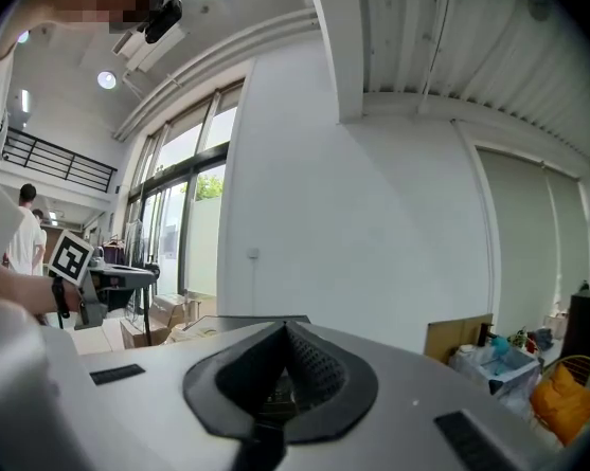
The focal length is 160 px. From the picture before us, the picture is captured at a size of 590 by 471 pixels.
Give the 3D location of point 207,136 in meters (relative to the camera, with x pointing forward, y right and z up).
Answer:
(2.315, -1.494, 1.745)

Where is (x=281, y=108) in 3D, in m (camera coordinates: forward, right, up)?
(1.495, -0.135, 1.387)

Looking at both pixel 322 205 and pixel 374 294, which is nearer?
pixel 374 294

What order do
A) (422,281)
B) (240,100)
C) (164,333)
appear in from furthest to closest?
(240,100), (164,333), (422,281)

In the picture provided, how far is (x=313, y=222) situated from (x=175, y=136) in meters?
3.777

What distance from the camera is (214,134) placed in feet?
7.502

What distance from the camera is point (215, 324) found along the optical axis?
650mm

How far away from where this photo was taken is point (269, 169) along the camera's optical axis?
1.393m

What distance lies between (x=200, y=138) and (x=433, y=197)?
3.154 metres

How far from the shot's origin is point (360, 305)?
1.022 metres

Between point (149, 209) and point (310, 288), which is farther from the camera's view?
point (149, 209)

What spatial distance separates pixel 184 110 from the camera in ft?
9.104

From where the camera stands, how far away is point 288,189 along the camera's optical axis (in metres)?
1.307

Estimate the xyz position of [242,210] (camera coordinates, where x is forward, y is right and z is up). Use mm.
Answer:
(1407, -480, 235)

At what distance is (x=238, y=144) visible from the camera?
1.567 m

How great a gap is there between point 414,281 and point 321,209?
0.853 metres

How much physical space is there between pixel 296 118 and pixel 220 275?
1695 millimetres

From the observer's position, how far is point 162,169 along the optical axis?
2351 mm

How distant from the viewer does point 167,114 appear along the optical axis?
2793 mm

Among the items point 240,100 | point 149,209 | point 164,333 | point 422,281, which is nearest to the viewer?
point 422,281

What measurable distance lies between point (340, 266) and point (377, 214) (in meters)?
0.461

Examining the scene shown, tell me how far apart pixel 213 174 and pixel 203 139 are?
2.867 ft
